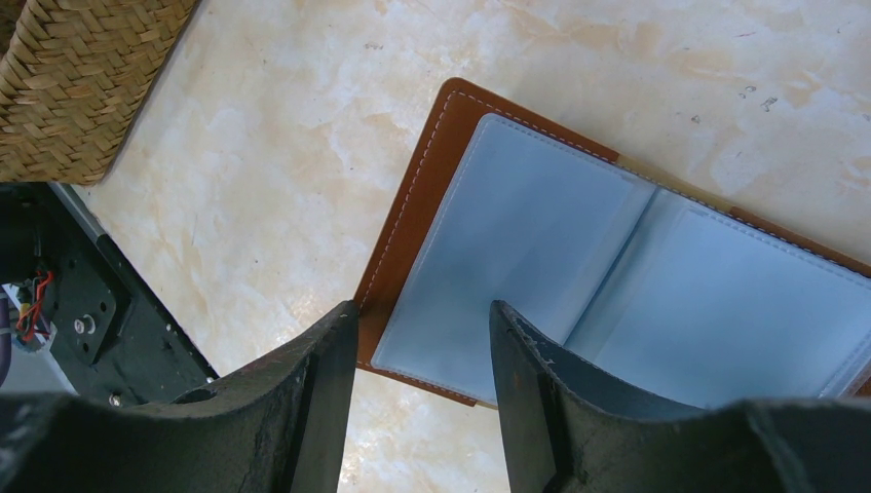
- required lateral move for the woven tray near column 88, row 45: left
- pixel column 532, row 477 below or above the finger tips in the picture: below
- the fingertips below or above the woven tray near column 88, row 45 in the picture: below
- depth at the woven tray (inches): 8.1
